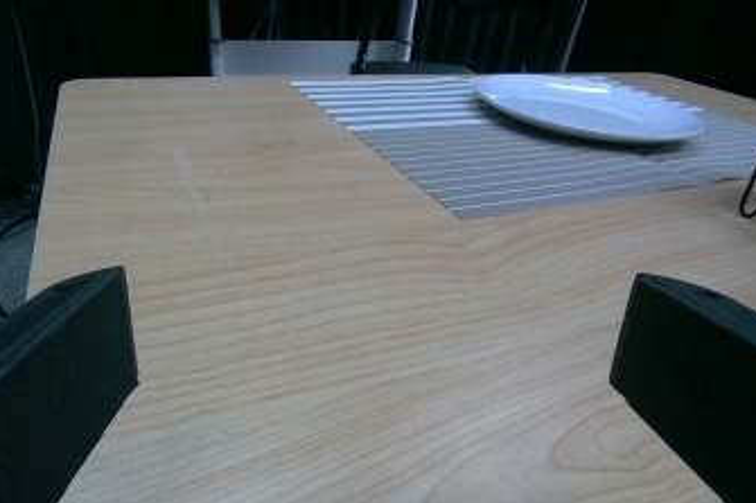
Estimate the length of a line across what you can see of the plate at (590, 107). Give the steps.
Real size ≈ 19.6 cm
Edge pixels: (484, 100), (696, 116)
Apparent size = √((696 − 484)² + (116 − 100)²) = 213 px
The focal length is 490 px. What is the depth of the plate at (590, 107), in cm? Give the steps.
Depth = focal length × real size / apparent size = 490 × 19.6 / 213 = 45.1 cm
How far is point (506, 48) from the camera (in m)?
2.16
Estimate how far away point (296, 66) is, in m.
1.85
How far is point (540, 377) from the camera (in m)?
0.18
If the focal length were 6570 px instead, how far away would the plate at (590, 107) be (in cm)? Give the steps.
Depth = focal length × real size / apparent size = 6570 × 19.6 / 213 = 604.6 cm
